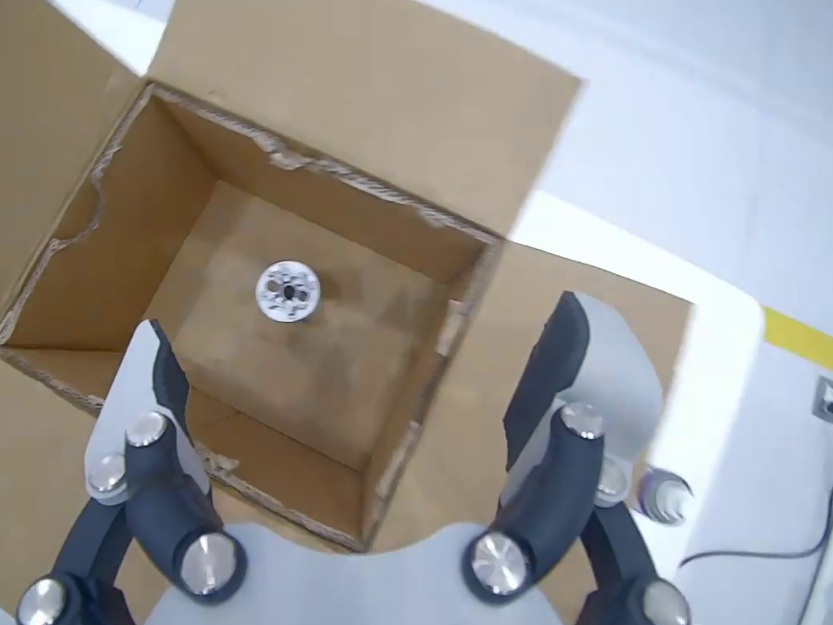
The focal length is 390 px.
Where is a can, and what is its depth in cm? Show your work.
Pixel: (661, 495)
Endpoints: (654, 521), (673, 472)
Span in pixels = sqrt((673 - 654)**2 + (521 - 472)**2) = 53 px
Real span ~ 4.2 cm
Distance = focal length * real span / span in pixels = 390 * 4.2 / 53 = 30.9 cm
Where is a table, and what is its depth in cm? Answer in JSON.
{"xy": [617, 248], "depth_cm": 44.0}
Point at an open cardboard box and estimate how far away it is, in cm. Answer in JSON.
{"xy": [360, 98], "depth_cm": 28.0}
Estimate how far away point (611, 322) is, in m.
0.09
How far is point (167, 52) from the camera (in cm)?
29.7
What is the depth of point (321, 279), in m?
0.43
